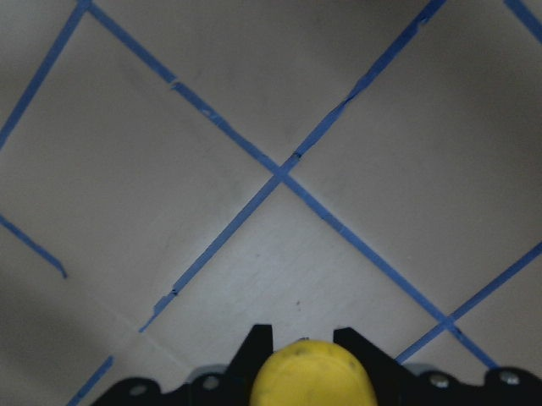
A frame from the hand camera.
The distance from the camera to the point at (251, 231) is 41.0 cm.
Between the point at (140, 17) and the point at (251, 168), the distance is 17.1 cm.
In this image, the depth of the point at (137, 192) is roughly 40.8 cm.
